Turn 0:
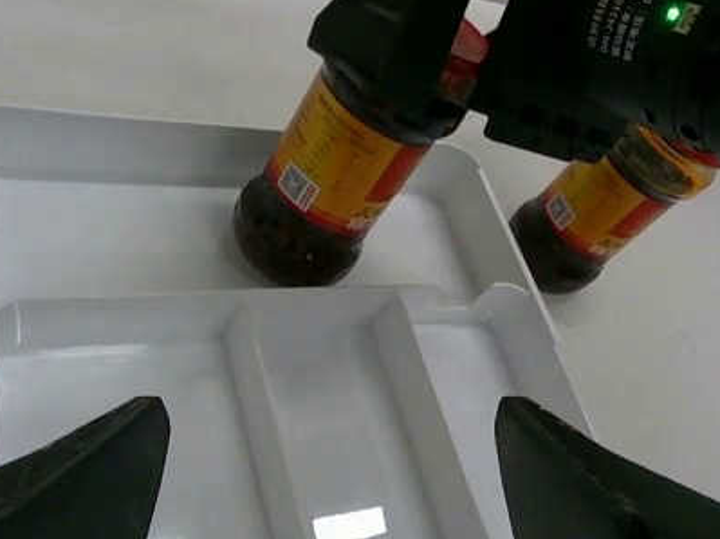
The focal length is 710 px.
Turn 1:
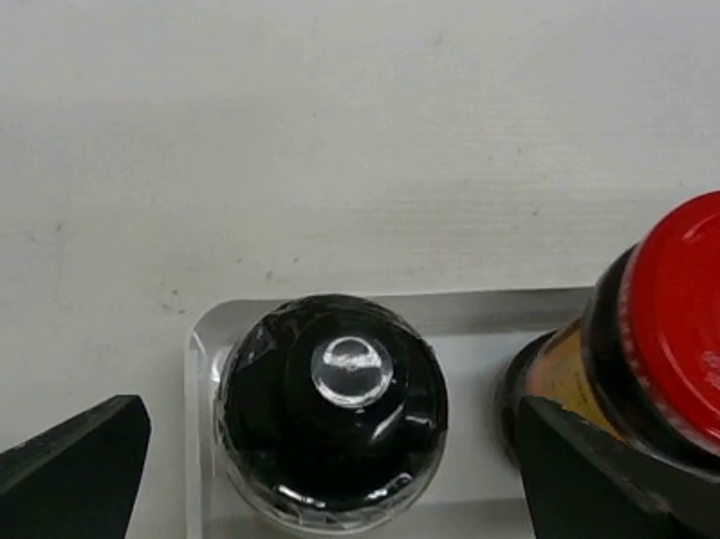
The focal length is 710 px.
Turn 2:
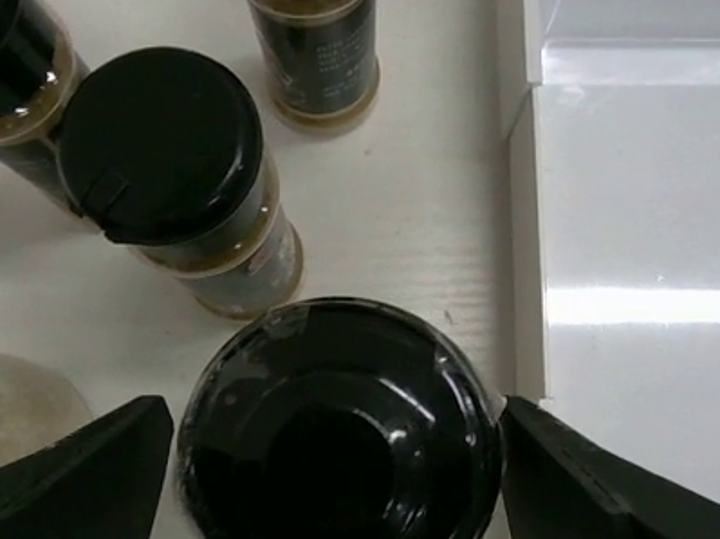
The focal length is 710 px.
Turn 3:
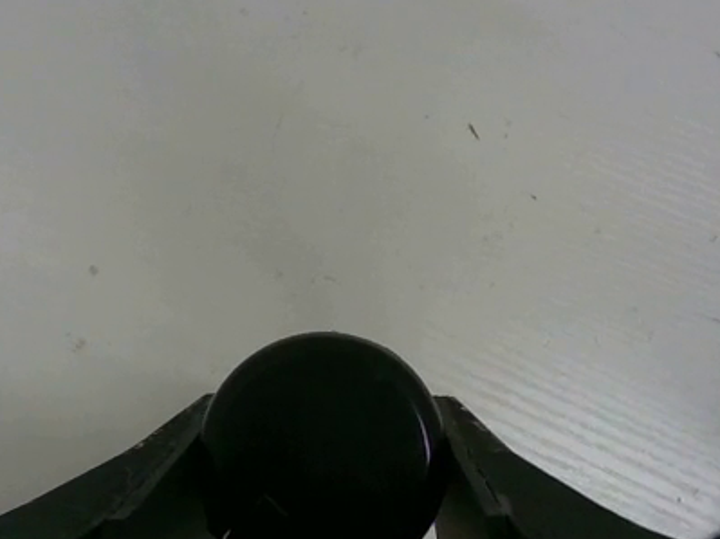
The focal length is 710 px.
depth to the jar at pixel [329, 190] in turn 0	29.8 cm.
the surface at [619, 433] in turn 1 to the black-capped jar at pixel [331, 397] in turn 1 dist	8.1 cm.
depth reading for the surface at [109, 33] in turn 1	34.0 cm.
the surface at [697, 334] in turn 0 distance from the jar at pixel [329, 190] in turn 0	32.8 cm.
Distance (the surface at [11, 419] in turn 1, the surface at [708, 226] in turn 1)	25.0 cm.
